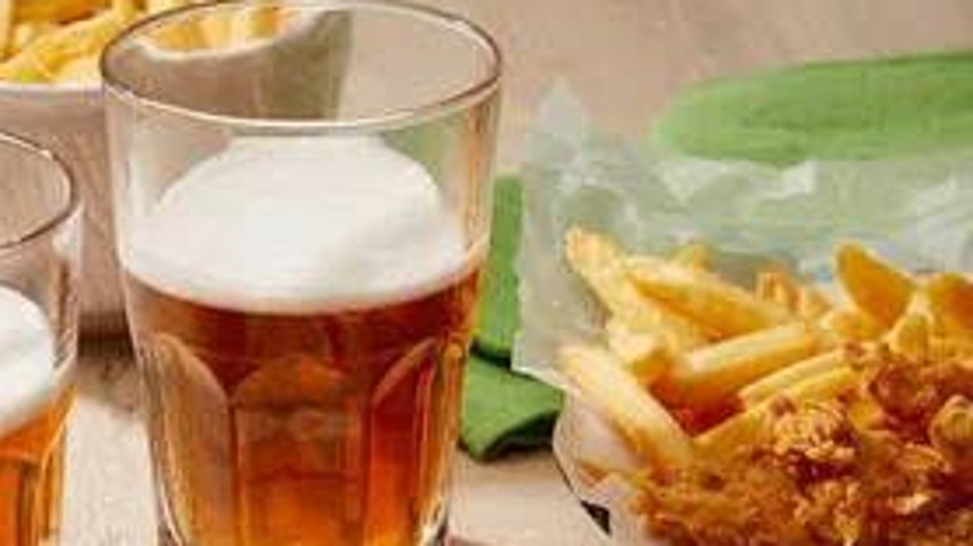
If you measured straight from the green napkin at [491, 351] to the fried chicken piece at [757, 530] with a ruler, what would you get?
It comes to 17.4 cm.
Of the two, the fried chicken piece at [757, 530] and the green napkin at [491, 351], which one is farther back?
Probably the green napkin.
